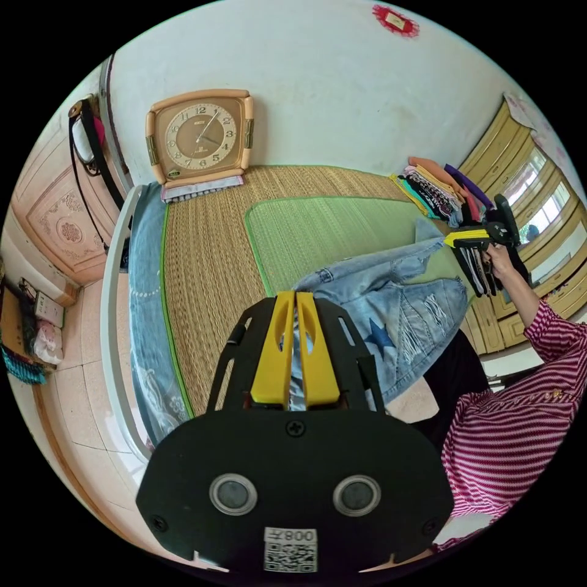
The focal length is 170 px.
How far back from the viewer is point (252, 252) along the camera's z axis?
0.431 meters

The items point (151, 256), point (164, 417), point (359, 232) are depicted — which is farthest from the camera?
point (359, 232)

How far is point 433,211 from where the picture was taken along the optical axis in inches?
29.26

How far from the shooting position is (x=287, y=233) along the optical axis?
47.9cm

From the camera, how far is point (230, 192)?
501mm

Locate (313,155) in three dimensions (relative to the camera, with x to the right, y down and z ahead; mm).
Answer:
(83, -657, 622)

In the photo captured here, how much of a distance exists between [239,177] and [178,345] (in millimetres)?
581

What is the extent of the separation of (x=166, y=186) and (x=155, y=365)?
1.903 feet

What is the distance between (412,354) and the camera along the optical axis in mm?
402

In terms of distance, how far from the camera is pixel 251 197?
0.510 metres

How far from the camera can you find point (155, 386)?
261 mm

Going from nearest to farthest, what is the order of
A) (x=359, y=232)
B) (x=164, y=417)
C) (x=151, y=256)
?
(x=164, y=417) < (x=151, y=256) < (x=359, y=232)

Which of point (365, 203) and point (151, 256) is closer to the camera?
point (151, 256)

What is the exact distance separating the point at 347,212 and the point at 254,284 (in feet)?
1.469

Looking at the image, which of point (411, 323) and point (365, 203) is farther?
point (365, 203)

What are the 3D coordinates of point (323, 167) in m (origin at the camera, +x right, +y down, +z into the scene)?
(0.136, -0.637, 0.689)

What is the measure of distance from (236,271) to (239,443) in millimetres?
400

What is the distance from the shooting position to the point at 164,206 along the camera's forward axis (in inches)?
16.81

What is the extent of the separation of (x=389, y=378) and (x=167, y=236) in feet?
2.312

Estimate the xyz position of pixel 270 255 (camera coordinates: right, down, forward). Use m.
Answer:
(-0.066, -0.112, 0.438)

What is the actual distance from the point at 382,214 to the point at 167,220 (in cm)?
82.1

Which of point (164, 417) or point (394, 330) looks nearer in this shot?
point (164, 417)

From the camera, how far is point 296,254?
455 millimetres
